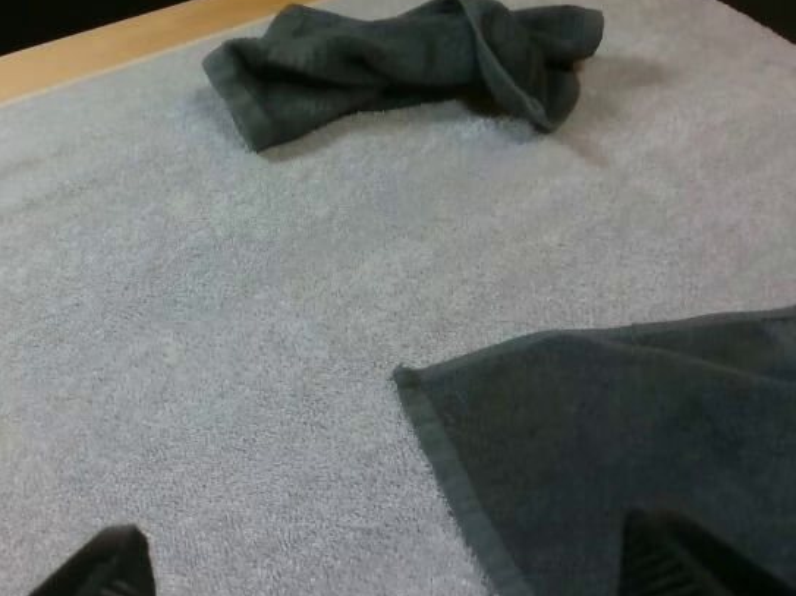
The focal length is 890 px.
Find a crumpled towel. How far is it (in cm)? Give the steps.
Location: (400, 59)
Opposite edges: (209, 82), (591, 56)
Apparent size = √((591 − 209)² + (82 − 56)²) = 383 px
Physical size ≈ 26.5 cm
Depth = focal length × physical size / apparent size = 890 × 26.5 / 383 = 61.6 cm
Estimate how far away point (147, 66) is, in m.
0.624
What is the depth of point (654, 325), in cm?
48.3
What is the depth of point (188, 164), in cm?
55.8
